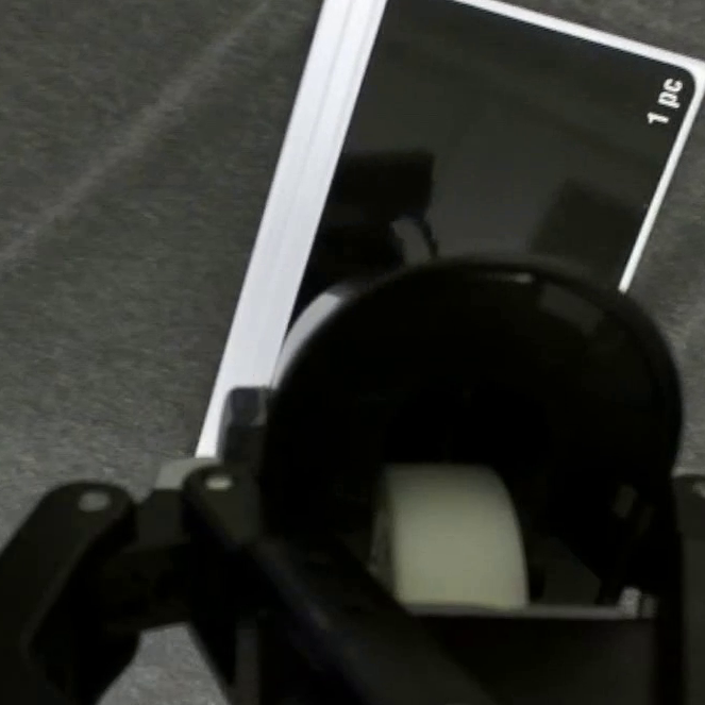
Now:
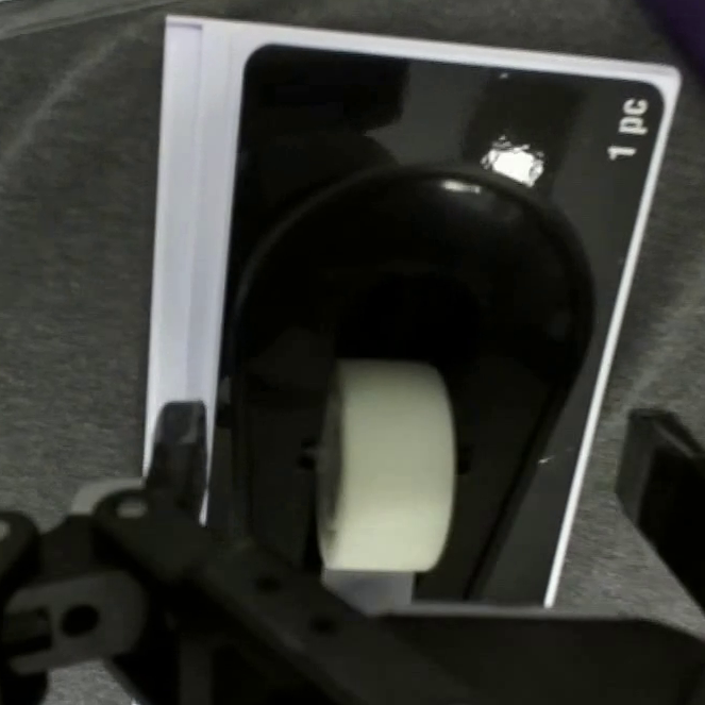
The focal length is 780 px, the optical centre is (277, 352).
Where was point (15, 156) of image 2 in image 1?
[245, 29]
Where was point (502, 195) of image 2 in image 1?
moved
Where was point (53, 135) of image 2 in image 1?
[277, 19]
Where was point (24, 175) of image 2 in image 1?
[248, 46]
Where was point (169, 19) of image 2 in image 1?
out of view
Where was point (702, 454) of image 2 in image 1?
on the gripper
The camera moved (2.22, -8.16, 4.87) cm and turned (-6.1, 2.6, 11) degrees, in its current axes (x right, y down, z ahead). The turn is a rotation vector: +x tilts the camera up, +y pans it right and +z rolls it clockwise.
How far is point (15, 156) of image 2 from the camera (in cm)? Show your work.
Same point in image 1: (245, 29)
Lens distortion: small
With the camera's turn undone = (245, 29) rotated by (6.1, -2.6, -11) degrees = (134, -58)
Parallax in y = -58 − 156 = -214 px
Pixels from centre = -58 − 352 = -410 px
Depth = (focal length × move down − pixels from centre × move ahead) / parallax = (780 × (-8.16) − (-410) × 4.87) / (-214) = (-6364.8 − (-1996.7)) / (-214) = -4368.1 / (-214) = 20.4 cm
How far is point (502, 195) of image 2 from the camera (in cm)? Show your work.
Same point in image 1: it moved, so can't triangulate
Estimated depth ≈ 19.9 cm
